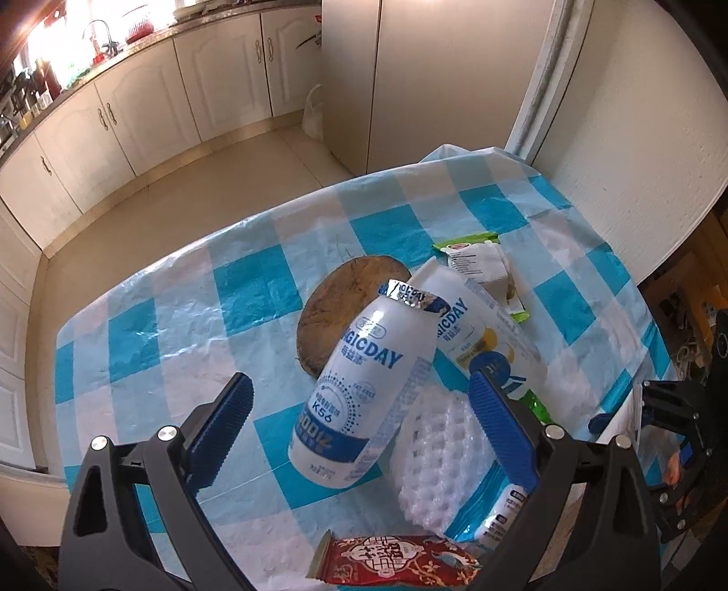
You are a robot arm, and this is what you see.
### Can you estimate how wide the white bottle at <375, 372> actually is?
Around 3.9 centimeters.

